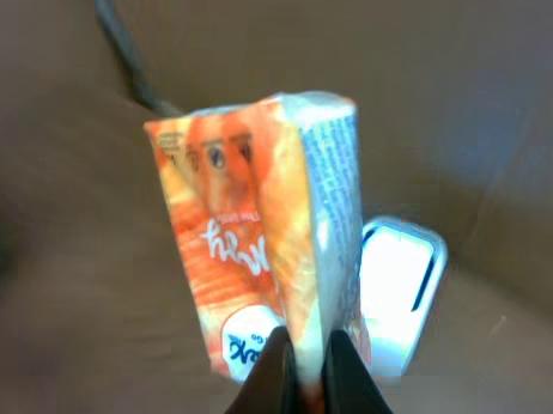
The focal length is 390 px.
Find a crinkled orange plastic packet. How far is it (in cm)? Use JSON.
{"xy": [259, 164], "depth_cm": 8.1}
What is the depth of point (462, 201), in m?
0.41
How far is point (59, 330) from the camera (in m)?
0.43
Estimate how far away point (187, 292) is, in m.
0.45
